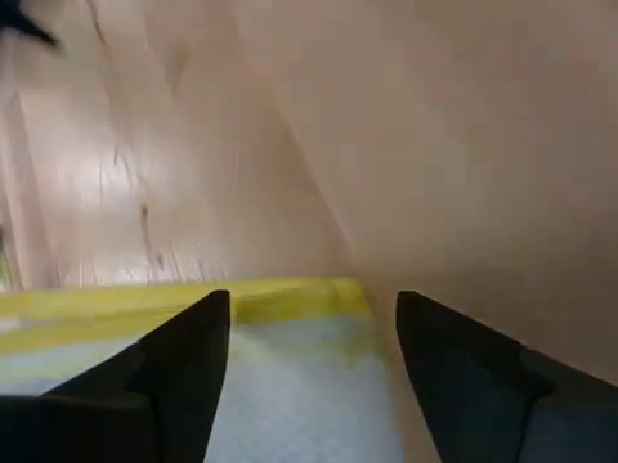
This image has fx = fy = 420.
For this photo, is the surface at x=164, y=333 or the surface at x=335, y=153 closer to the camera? The surface at x=164, y=333.
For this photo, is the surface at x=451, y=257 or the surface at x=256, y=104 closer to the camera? The surface at x=451, y=257.
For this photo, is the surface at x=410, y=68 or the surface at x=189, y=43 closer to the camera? The surface at x=410, y=68.
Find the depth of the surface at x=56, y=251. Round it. 24 cm.
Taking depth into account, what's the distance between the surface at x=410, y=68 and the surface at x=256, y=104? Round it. 6 cm.
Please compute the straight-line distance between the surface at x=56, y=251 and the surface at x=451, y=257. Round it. 23 cm.
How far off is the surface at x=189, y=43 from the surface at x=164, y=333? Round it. 15 cm.
